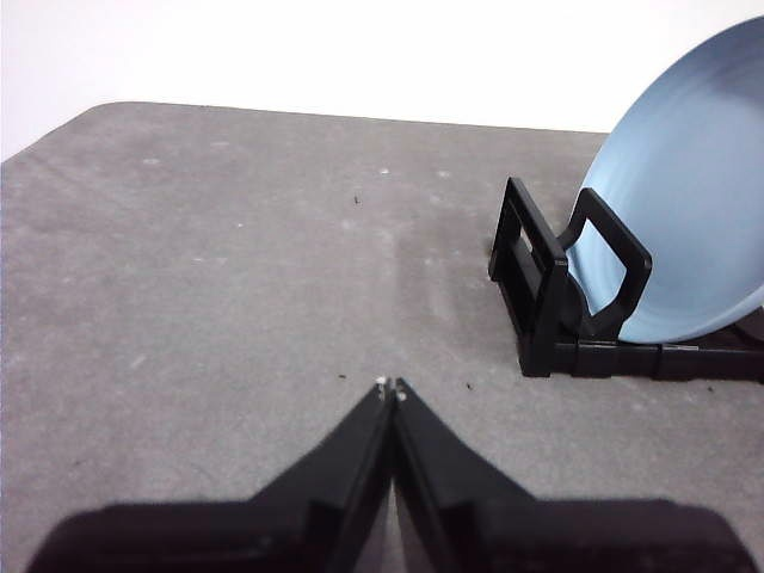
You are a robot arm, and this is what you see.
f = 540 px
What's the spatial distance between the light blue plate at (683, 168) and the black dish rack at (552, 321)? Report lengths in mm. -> Roughly 152 mm.
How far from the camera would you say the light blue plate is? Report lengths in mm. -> Roughly 360 mm.
